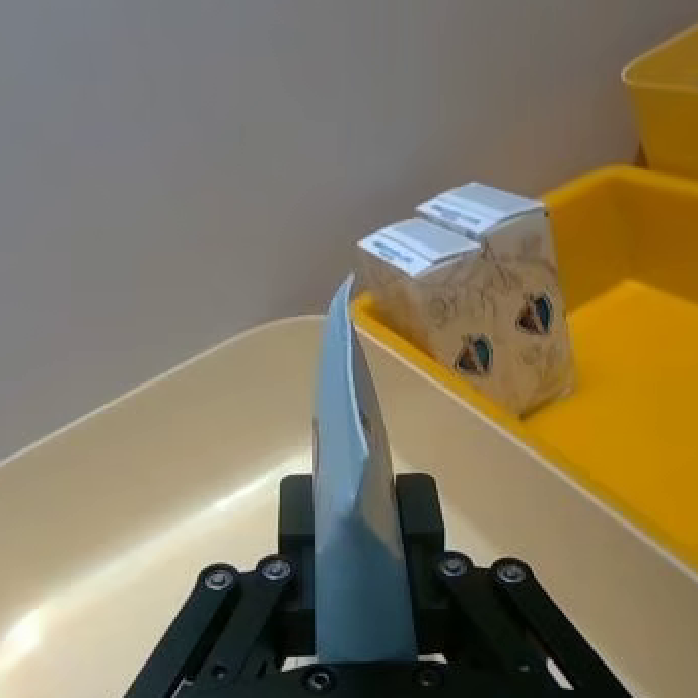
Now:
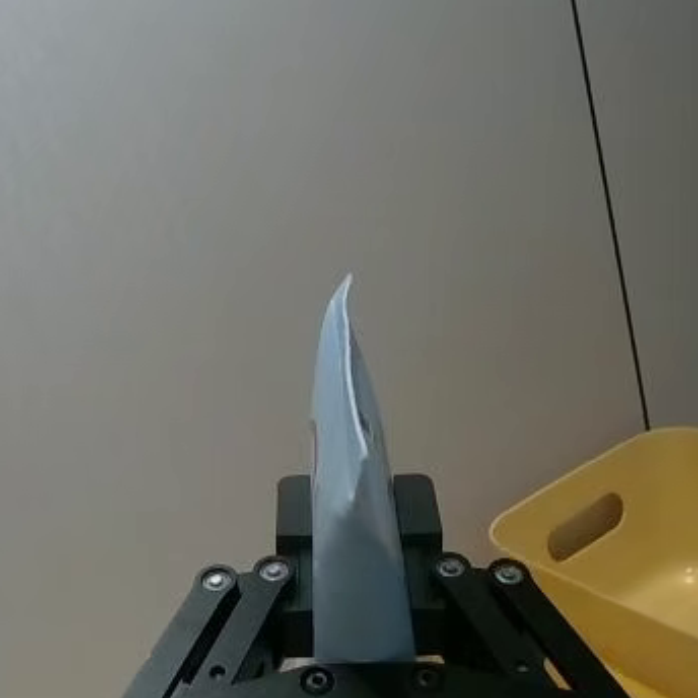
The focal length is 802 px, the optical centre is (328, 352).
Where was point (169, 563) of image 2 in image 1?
[219, 102]
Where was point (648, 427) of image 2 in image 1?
out of view
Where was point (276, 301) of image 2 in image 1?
out of view
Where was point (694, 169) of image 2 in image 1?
out of view
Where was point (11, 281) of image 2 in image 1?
out of view
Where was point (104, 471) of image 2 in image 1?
out of view
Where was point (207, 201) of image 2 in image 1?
out of view
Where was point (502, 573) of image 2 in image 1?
on the gripper
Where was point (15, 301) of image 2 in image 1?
out of view
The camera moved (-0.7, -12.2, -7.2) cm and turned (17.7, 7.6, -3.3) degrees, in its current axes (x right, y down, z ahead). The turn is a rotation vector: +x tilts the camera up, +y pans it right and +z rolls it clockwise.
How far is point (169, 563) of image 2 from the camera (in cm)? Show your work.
In image 1: (219, 102)
Lens distortion: small
Without the rotation = (219, 102) rotated by (-17.7, -7.6, 3.3) degrees = (123, 346)
Disparity in y = 346 - 563 = -217 px
Pixels from centre = 346 - 352 = -6 px
Depth = (focal length * move down - pixels from centre * move ahead) / disparity = (802 * (-12.2) - (-6) * (-7.2)) / (-217) = (-9784.4 - 43.2) / (-217) = -9827.6 / (-217) = 45.3 cm
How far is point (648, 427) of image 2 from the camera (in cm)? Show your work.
In image 1: out of view, so can't triangulate
Depth by eye ~ 63.0 cm
